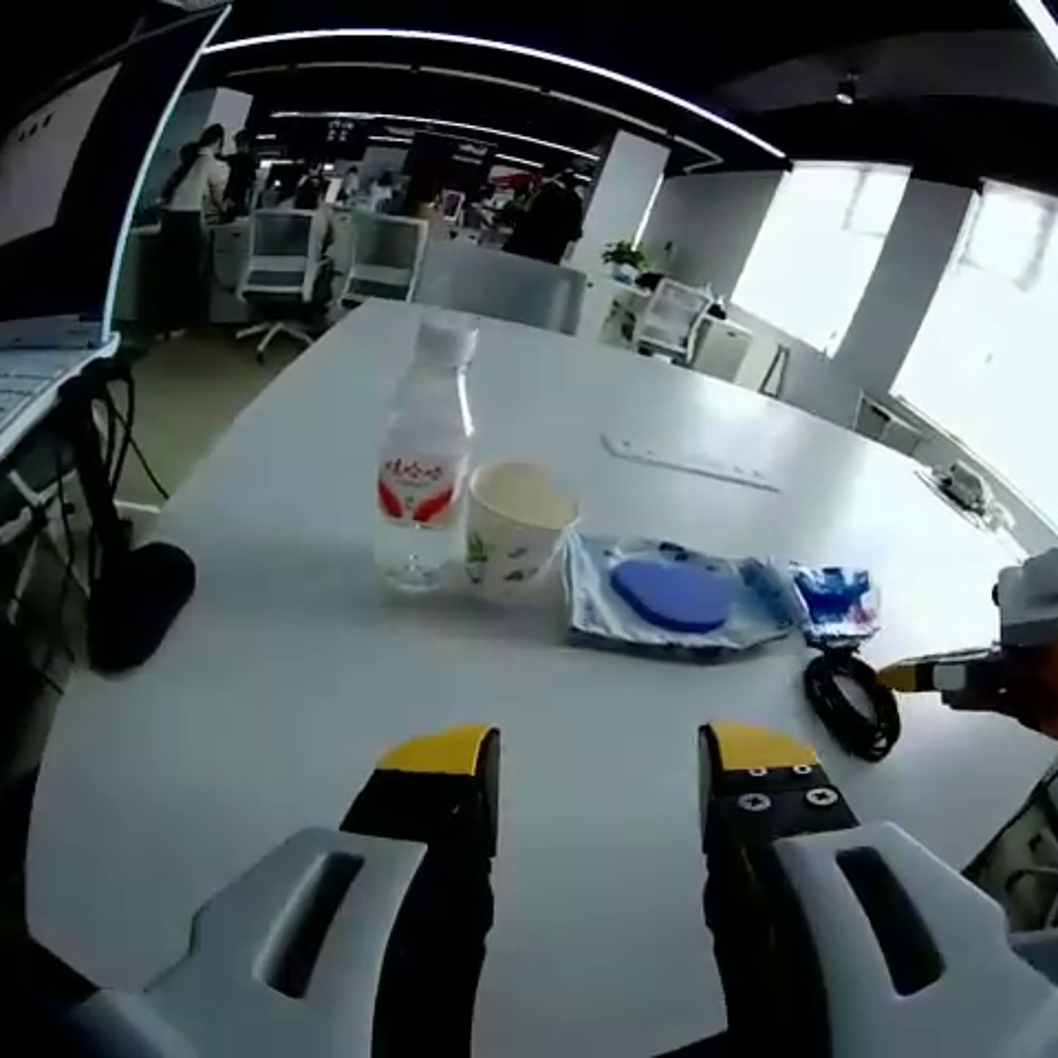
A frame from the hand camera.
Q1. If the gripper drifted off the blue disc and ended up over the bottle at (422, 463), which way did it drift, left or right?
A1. left

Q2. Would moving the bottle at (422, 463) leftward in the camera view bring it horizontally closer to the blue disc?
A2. no

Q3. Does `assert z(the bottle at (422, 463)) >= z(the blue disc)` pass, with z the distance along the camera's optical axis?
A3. no

